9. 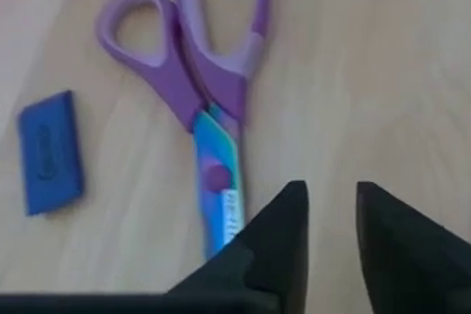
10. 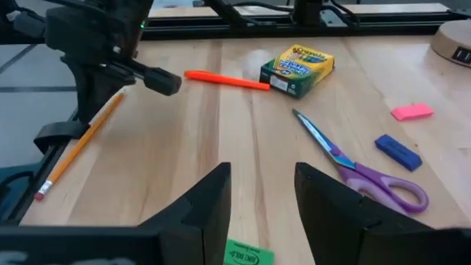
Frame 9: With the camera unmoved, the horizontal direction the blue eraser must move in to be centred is right.
